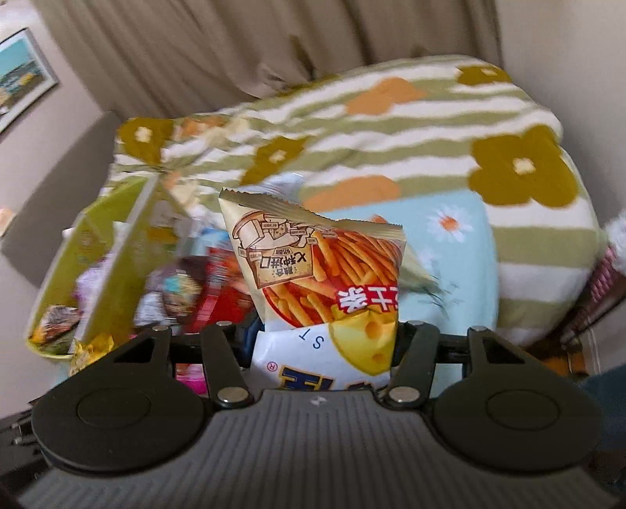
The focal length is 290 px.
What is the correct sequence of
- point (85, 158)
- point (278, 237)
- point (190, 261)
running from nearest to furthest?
point (278, 237) → point (190, 261) → point (85, 158)

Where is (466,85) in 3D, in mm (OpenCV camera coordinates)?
(487, -514, 762)

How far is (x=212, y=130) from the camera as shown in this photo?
1121 millimetres

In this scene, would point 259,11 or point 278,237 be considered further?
point 259,11

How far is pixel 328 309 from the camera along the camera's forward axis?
10.0 cm

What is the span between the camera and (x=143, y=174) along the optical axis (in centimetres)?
114.4

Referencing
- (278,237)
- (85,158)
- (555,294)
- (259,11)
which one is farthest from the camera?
(85,158)

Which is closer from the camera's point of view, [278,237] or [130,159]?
[278,237]

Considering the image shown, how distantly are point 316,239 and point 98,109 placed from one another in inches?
80.30

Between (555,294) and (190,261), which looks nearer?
(190,261)

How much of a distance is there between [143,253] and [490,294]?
1.345 ft

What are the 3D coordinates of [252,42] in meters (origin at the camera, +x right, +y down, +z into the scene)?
(-0.296, -0.918, 1.078)

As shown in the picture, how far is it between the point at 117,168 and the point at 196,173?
1.931 feet

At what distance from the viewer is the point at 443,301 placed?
0.847ft

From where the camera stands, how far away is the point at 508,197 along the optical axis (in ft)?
1.614

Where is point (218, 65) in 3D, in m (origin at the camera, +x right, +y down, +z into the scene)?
(-0.499, -0.896, 1.217)

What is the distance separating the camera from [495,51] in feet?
2.998

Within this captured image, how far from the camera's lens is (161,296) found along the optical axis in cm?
29.9

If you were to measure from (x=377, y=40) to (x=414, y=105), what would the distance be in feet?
1.971

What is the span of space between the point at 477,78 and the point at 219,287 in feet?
3.313

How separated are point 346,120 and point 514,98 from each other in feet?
1.768

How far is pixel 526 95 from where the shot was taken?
64.3 centimetres

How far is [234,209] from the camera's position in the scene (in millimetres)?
109
